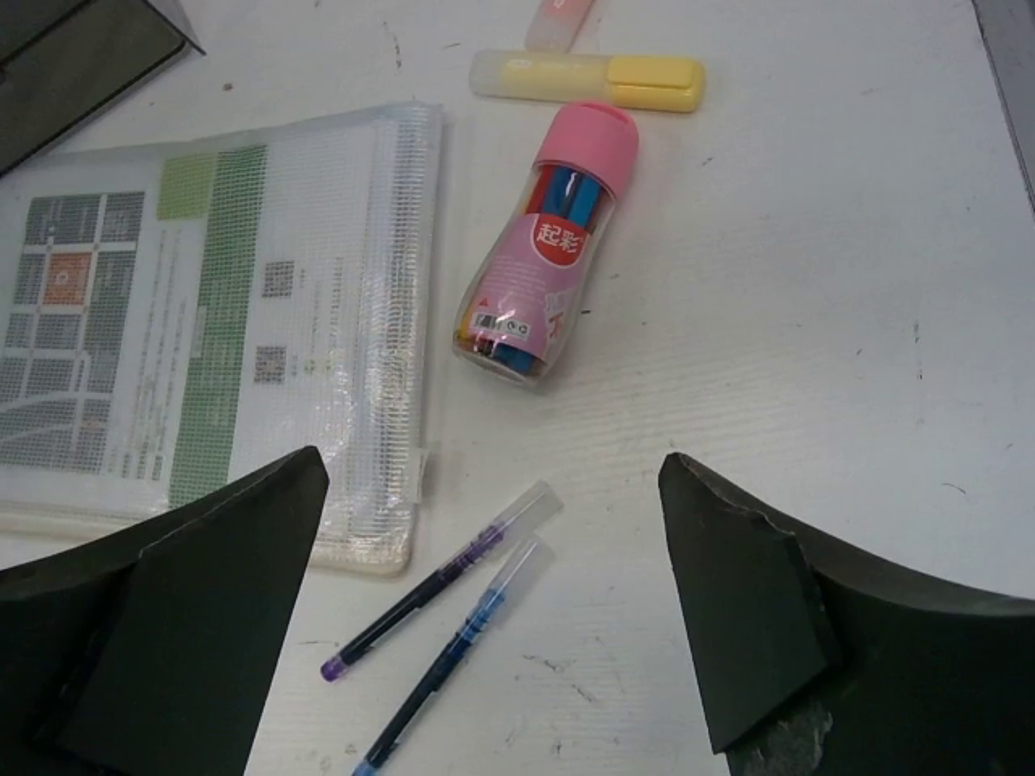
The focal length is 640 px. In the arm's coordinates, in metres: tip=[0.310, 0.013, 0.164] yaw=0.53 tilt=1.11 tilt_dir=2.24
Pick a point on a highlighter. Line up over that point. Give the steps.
Highlighter: at (626, 81)
Going straight down, the gripper lands at: (587, 498)
Gap right in the image ≈ 0.026 m
Gap up in the image ≈ 0.192 m
Image right, in the arm's axes = (cos(yaw), sin(yaw)) = (cos(0.53), sin(0.53)) = (0.863, 0.506)
Image up, in the arm's axes = (-sin(yaw), cos(yaw)) = (-0.506, 0.863)
Move = gap right · image right + gap up · image up = 0.026 · (0.863, 0.506) + 0.192 · (-0.506, 0.863) = (-0.075, 0.179) m
Target = tip + move = (0.310, 0.013) + (-0.075, 0.179) = (0.235, 0.192) m
Distance to move = √((-0.075)² + 0.179²) = 0.194 m
Lined up before the move (within 0.02 m)? 0.194 ≥ 0.02, so no
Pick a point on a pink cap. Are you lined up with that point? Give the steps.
Pink cap: at (591, 138)
Going straight down, the gripper lands at: (587, 498)
Gap right in the image ≈ 0.011 m
Gap up in the image ≈ 0.150 m
Image right, in the arm's axes = (cos(yaw), sin(yaw)) = (cos(0.53), sin(0.53)) = (0.863, 0.506)
Image up, in the arm's axes = (-sin(yaw), cos(yaw)) = (-0.506, 0.863)
Move = gap right · image right + gap up · image up = 0.011 · (0.863, 0.506) + 0.150 · (-0.506, 0.863) = (-0.066, 0.135) m
Target = tip + move = (0.310, 0.013) + (-0.066, 0.135) = (0.244, 0.148) m
Distance to move = √((-0.066)² + 0.135²) = 0.150 m
Lined up (within 0.02 m)? 0.150 ≥ 0.02, so no
